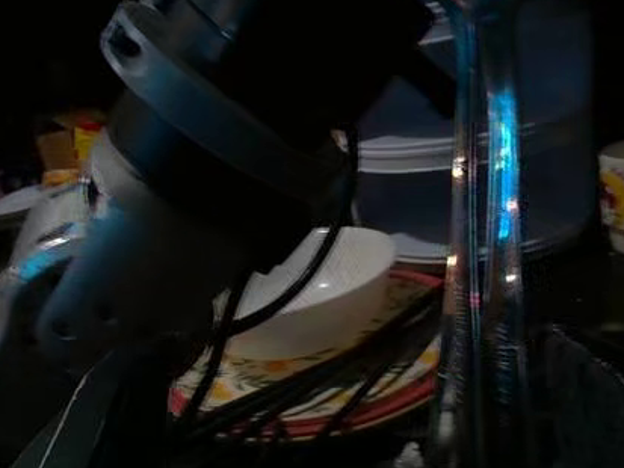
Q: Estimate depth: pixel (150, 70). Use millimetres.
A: 145 millimetres.
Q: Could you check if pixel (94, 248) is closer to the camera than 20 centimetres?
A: Yes.
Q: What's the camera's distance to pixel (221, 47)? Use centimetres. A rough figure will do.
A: 15 centimetres.
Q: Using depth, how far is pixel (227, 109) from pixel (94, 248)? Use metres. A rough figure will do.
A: 0.05 metres.
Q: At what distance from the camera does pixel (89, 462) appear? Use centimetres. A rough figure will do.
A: 7 centimetres.
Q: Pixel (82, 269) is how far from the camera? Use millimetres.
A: 156 millimetres.
